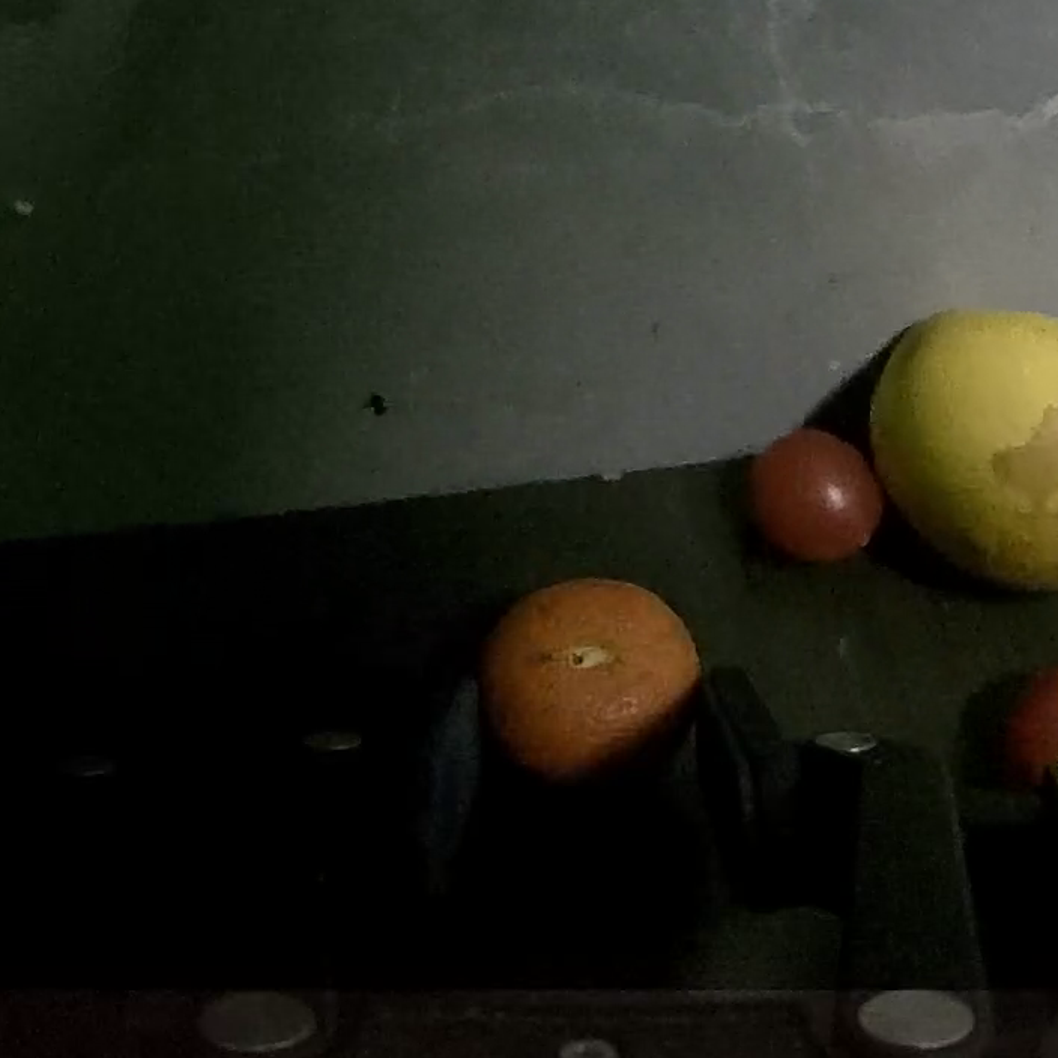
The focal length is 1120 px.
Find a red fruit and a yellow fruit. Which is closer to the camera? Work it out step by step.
Red fruit: at (813, 486), depth ≈ 19.8 cm
Yellow fruit: at (1030, 453), depth ≈ 17.4 cm
Depths: 17.4 < 19.8
Closer to the camera: yellow fruit
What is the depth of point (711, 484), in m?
0.219
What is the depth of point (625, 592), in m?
0.155
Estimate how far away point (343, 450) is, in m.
0.196
